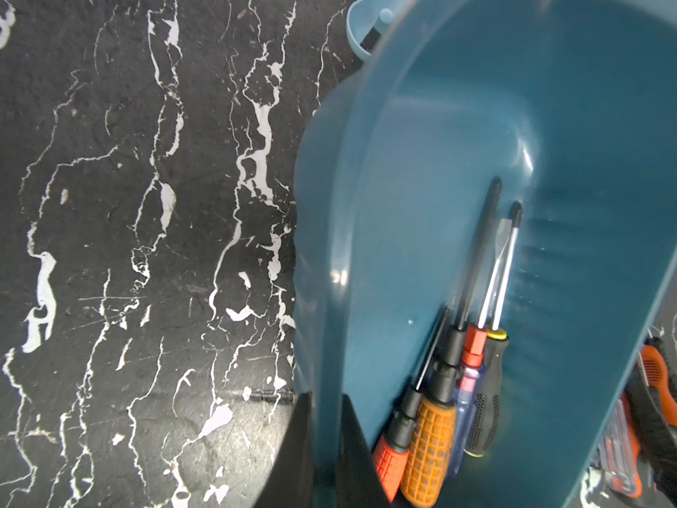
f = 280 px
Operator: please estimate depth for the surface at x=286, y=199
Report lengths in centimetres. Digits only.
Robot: 18.8
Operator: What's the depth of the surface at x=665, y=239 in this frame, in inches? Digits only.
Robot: 5.1
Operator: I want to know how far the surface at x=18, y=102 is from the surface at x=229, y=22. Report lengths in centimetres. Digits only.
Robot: 12.7
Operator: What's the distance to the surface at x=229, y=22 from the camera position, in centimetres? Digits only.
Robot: 17.9
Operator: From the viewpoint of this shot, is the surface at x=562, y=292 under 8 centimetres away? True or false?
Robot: False
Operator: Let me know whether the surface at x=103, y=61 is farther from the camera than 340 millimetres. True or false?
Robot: False
